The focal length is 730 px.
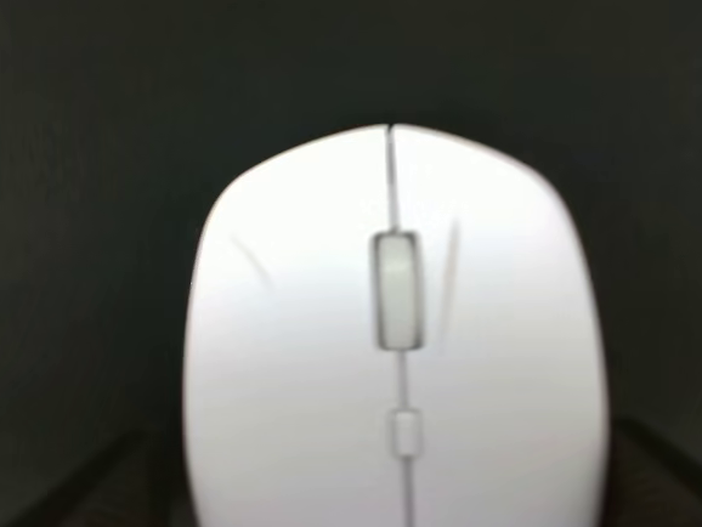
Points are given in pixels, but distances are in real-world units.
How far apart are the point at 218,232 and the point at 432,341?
0.04 meters

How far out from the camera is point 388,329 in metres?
0.10

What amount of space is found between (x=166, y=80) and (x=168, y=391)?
2.02 inches

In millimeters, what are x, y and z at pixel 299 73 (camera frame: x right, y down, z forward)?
(-8, -29, 114)

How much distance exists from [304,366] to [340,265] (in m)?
0.01

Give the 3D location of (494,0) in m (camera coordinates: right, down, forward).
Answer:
(0.022, -0.040, 0.113)

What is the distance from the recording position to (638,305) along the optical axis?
0.13 meters

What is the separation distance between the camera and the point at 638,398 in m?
0.13

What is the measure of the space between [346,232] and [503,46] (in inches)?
1.54

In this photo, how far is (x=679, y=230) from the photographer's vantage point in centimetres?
12.5

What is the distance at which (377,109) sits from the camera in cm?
11.6

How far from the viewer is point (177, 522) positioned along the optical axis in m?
0.13

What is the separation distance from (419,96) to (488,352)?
4.2cm

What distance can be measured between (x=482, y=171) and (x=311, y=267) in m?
0.03

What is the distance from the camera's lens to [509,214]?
10.8 centimetres

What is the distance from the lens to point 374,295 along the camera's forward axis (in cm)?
10.5

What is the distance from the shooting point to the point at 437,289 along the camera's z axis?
106 millimetres

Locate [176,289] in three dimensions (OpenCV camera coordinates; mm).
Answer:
(-29, 4, 122)
